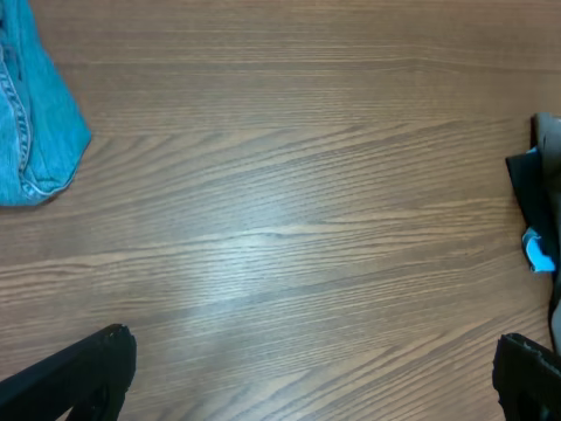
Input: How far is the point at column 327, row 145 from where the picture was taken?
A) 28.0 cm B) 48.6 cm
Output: B
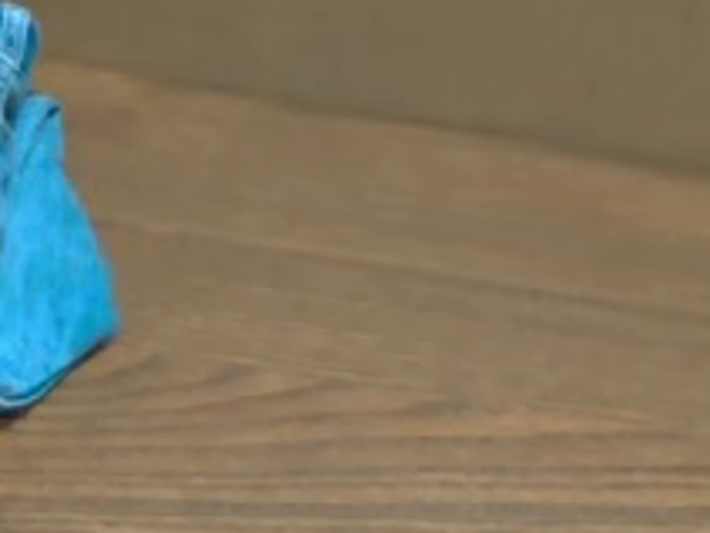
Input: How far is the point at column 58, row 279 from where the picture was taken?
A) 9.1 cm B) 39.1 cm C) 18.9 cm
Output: B
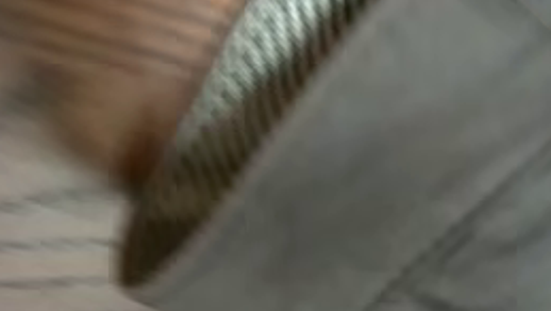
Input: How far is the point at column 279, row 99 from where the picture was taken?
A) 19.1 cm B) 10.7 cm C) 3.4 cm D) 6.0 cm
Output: B
